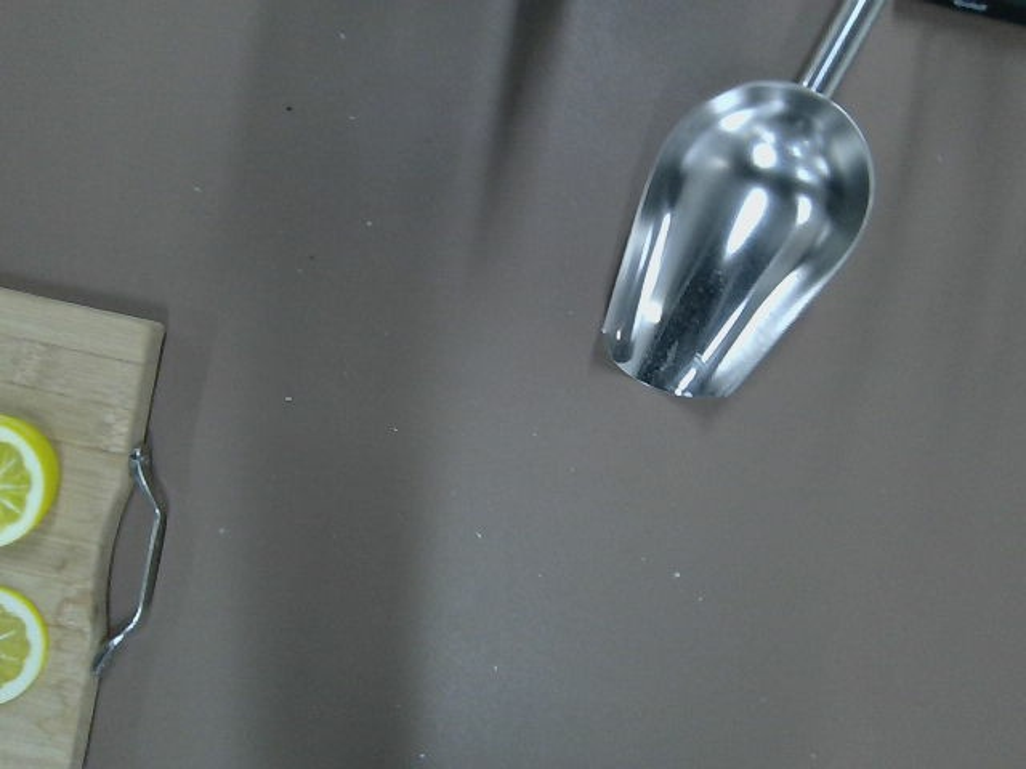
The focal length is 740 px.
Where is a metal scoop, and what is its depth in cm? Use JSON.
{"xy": [754, 209], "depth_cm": 34.0}
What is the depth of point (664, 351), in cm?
35.4
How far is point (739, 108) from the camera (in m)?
0.323
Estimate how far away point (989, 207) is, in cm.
36.7
